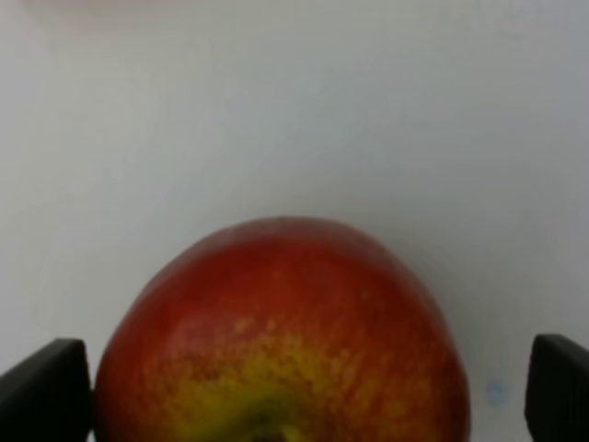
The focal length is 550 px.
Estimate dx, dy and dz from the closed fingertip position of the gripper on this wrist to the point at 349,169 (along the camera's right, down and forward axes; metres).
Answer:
(0.012, -0.047, 0.044)

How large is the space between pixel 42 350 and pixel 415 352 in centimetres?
7.2

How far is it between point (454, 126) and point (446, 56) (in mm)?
20

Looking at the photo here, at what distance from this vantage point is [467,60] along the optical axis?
0.525ft

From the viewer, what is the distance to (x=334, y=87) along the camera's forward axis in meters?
0.162

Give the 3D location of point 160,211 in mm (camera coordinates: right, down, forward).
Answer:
(-40, -4, 167)

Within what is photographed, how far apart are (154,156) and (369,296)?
91 millimetres

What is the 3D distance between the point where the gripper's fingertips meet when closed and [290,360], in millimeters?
24

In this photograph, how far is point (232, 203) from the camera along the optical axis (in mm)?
166

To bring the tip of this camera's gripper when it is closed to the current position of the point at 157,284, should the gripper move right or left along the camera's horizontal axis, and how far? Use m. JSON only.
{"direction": "left", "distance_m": 0.032}

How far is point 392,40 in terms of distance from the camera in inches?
6.32

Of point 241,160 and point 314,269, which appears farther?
point 241,160

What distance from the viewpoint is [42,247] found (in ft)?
0.557

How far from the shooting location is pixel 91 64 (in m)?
0.165

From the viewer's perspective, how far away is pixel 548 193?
16.2 cm

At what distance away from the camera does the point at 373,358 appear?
98 mm

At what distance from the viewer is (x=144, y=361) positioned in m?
0.101

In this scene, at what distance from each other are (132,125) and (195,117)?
0.019 m

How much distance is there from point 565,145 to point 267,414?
0.383 feet

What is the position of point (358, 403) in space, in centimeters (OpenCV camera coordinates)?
(1.1, 3.1, 9.7)

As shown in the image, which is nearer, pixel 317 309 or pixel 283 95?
pixel 317 309

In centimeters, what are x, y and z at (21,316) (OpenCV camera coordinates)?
(-8.4, 2.8, 17.2)

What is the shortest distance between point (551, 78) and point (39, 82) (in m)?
0.149

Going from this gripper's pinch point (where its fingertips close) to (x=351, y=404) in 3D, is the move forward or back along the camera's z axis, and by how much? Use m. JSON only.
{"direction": "back", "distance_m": 0.022}

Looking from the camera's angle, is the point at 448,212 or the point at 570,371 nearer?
the point at 570,371
